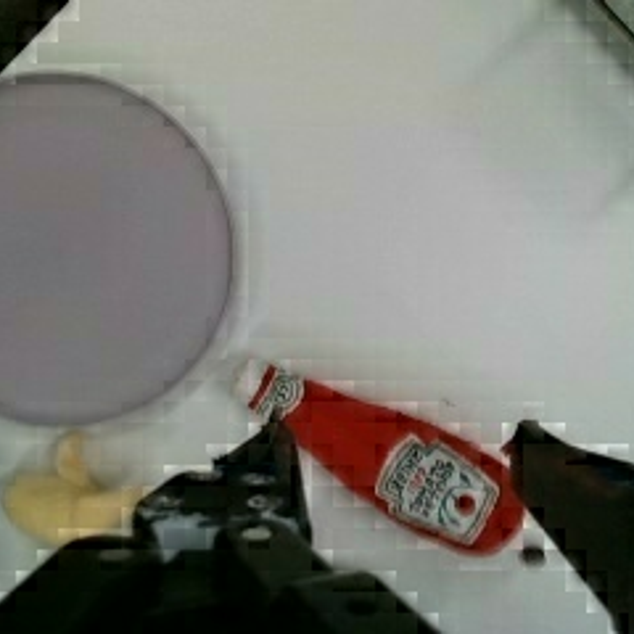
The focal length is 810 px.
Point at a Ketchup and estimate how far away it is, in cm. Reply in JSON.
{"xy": [426, 476], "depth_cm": 55.5}
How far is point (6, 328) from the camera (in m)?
0.587
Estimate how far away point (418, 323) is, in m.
0.596
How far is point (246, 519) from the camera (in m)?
0.116
